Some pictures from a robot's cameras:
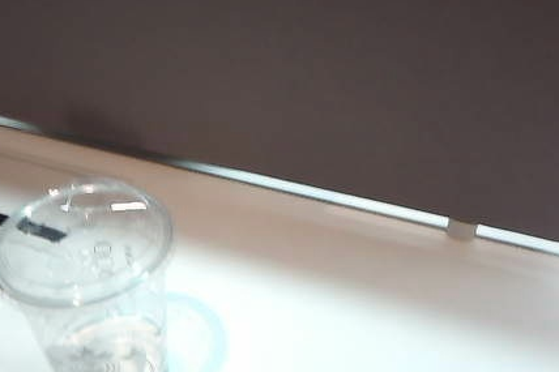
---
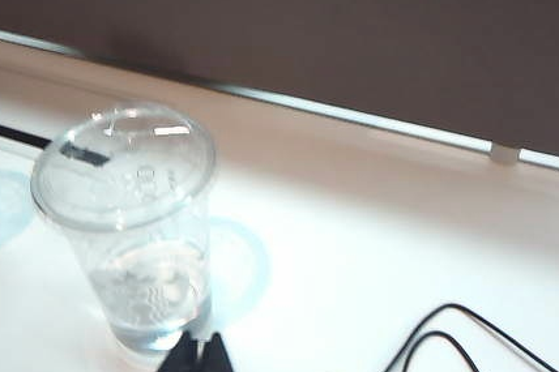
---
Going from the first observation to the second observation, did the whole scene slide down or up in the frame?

up

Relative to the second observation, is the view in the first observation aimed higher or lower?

higher

